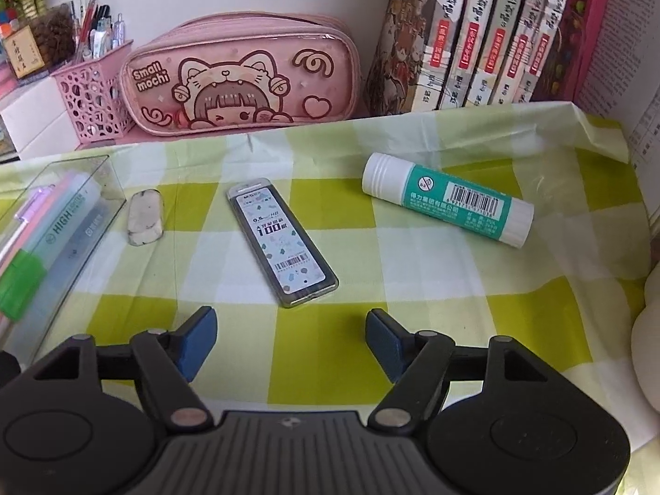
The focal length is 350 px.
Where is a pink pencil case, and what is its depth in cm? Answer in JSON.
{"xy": [241, 78], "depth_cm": 28.2}
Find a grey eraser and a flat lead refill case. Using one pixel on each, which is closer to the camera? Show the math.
Grey eraser: at (144, 218), depth ≈ 22.8 cm
Flat lead refill case: at (283, 241), depth ≈ 20.5 cm
Compare the depths: 20.5 < 22.8
Closer to the camera: flat lead refill case
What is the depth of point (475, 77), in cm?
18.5
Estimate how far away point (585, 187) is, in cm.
18.4
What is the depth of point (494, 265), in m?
0.180
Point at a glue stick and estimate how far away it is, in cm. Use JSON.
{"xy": [451, 200], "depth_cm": 19.4}
